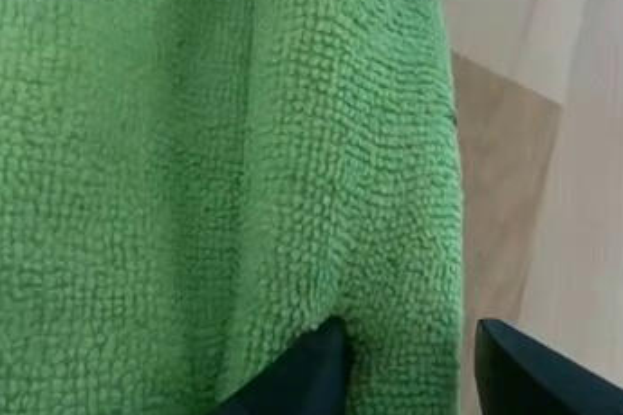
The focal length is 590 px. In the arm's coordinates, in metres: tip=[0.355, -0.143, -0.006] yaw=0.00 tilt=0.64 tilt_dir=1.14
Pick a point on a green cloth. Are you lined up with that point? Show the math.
Green cloth: pixel (130, 186)
Going straight down, the gripper lands at: (404, 347)
Offset right in the image ~ -0.052 m
Offset up in the image ~ 0.032 m
Image right, in the arm's axes = (cos(yaw), sin(yaw)) = (cos(0.00), sin(0.00)) = (1.000, 0.000)
Image up, in the arm's axes = (-sin(yaw), cos(yaw)) = (0.000, 1.000)
Move = offset right * image right + offset up * image up = -0.052 * (1.000, 0.000) + 0.032 * (0.000, 1.000) = (-0.052, 0.032) m
Target = tip + move = (0.355, -0.143) + (-0.052, 0.032) = (0.303, -0.111) m
Length of the move = sqrt((-0.052)**2 + 0.032**2) = 0.061 m
Lined up (within 0.02 m)? 0.061 >= 0.02, so no
